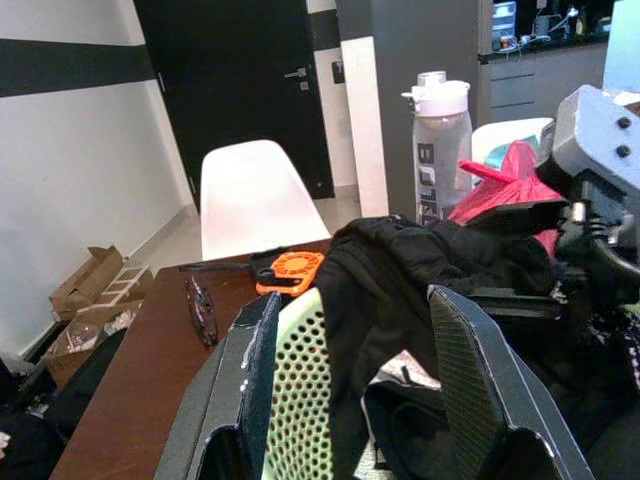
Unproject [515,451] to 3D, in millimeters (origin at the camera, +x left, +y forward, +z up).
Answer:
(-32, 68, -36)

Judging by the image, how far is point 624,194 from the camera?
16.0 cm

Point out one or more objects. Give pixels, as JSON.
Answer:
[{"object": "white chair", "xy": [254, 201]}]

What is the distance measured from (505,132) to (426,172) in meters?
0.694

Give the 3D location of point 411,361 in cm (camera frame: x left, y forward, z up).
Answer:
(-7.0, 32.8, -9.9)

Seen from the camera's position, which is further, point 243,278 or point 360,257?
point 243,278

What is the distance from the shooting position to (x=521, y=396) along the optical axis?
0.070 m

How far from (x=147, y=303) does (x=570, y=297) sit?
0.518 m

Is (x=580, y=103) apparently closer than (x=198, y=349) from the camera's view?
Yes

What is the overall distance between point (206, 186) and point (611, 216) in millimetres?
1097

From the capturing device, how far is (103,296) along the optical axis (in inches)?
66.13

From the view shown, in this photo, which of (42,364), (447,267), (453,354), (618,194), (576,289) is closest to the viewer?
(453,354)

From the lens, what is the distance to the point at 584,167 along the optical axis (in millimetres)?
165

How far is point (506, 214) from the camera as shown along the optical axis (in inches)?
11.47

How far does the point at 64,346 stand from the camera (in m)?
1.410

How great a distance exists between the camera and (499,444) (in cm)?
6.8

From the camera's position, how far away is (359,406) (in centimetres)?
32.0

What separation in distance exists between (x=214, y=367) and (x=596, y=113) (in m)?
0.183
